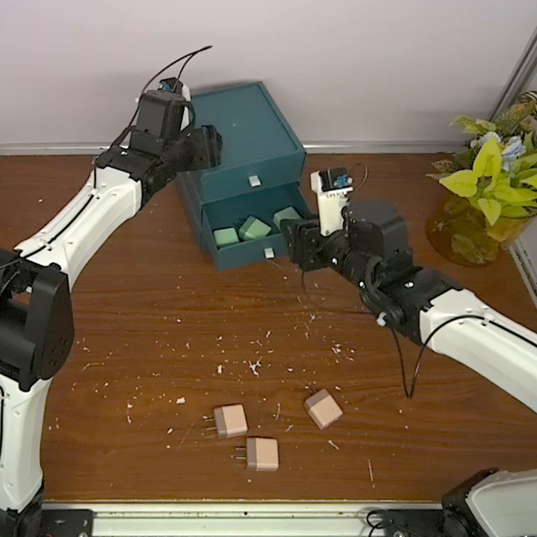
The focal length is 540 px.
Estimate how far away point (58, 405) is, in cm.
87.2
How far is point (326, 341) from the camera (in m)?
0.94
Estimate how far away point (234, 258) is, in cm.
91.1
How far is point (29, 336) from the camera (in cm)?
54.3
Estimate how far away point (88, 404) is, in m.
0.88
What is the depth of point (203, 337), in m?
0.95
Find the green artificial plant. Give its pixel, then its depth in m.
(535, 151), 0.869 m
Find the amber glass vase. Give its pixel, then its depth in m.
(484, 216), 0.800 m
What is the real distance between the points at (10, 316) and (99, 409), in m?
0.38
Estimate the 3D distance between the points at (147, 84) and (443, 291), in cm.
44.5
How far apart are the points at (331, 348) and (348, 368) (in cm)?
4.2
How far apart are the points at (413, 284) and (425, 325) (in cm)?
5.2
